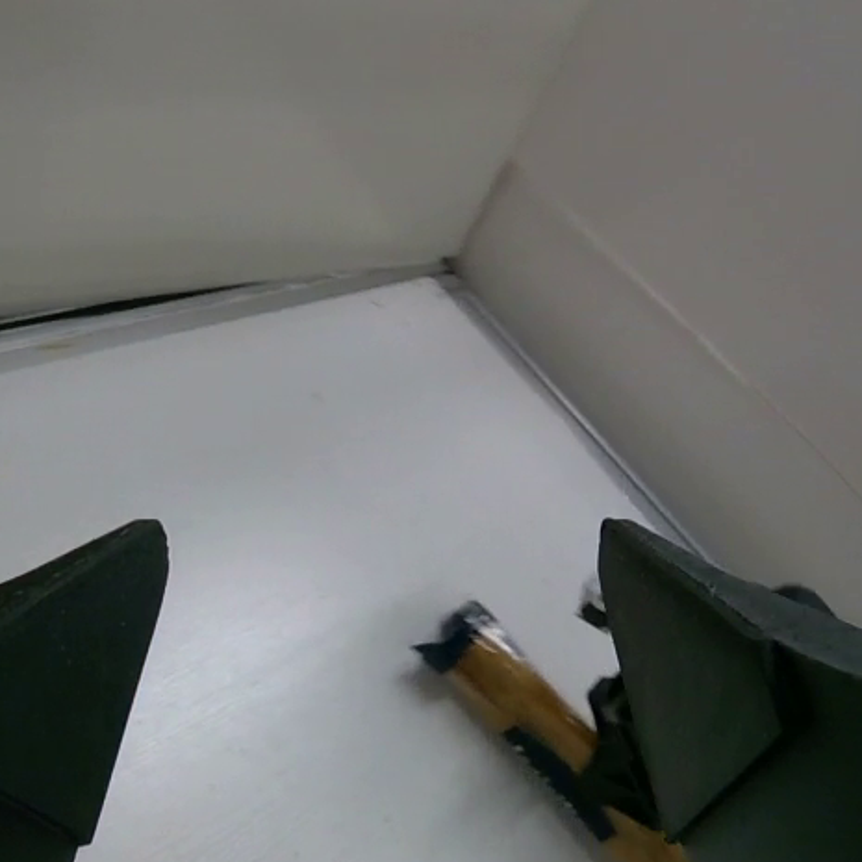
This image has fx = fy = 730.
the brownish-orange pack near <521, 701> left/right from fingers: Right by 0.095 m
the brownish-orange pack near <521, 701> depth along approach from fingertips: 0.120 m
